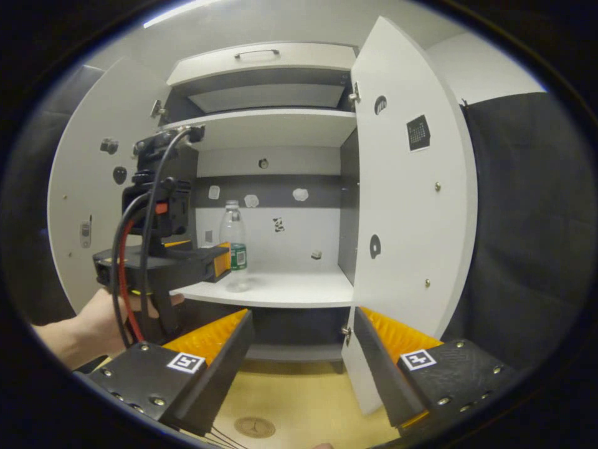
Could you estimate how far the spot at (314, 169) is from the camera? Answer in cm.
63.9 centimeters.
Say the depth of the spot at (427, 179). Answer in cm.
16.2 centimeters.
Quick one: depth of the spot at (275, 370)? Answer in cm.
45.4 centimeters.
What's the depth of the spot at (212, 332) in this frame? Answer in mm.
100 millimeters.
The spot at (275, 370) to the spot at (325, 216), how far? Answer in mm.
601 millimeters.
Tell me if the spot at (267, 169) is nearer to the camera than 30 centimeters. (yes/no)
No.
